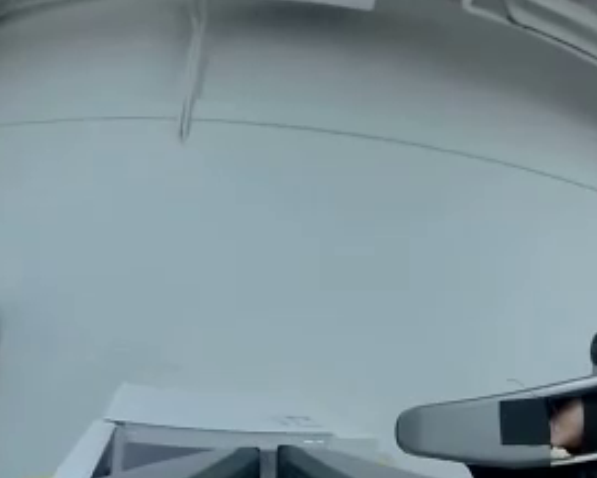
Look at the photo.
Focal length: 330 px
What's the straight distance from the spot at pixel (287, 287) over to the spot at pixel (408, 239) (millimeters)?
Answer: Just about 607 millimeters.
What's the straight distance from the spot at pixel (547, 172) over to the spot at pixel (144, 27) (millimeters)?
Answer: Just about 2593 millimeters.
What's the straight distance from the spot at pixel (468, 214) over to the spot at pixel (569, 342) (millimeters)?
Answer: Just about 856 millimeters.
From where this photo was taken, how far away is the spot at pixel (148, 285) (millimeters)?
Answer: Looks like 1392 millimeters.
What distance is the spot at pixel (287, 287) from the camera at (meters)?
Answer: I'd estimate 1.429 meters.
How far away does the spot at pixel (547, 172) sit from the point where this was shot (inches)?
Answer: Somewhere near 67.9 inches.
